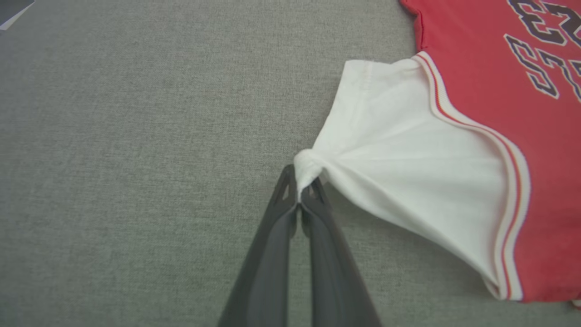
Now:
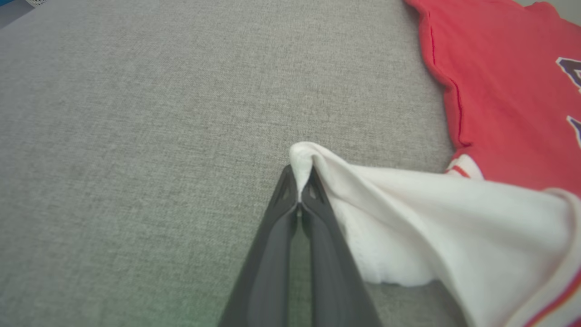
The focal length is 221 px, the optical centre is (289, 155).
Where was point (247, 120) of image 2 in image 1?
[278, 45]
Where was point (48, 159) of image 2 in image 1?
[142, 79]
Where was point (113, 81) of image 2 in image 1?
[170, 27]
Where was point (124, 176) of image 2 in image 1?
[202, 84]
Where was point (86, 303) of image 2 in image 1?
[197, 154]
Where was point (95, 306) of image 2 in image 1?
[204, 154]
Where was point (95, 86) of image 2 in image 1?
[157, 31]
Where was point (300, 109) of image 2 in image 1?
[314, 35]
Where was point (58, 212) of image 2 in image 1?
[162, 108]
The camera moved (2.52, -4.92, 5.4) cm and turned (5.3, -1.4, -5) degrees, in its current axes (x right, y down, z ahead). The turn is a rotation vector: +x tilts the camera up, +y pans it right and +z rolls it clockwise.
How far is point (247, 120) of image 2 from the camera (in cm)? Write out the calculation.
In image 1: (278, 45)
Lens distortion: small
Without the rotation = (278, 45) rotated by (-5.3, 1.4, 5) degrees = (292, 69)
Parallax in y = 69 − 120 = -51 px
Pixels from centre = 69 − 155 = -86 px
Depth = (focal length × move down − pixels from centre × move ahead) ÷ parallax = (221 × (-4.92) − (-86) × 5.4) ÷ (-51) = (-1087.32 − (-464.4)) ÷ (-51) = -622.92 ÷ (-51) = 12.2 cm
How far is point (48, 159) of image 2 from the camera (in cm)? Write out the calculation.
In image 1: (142, 79)
Lens distortion: too large to triangulate
Depth ≈ 10.4 cm
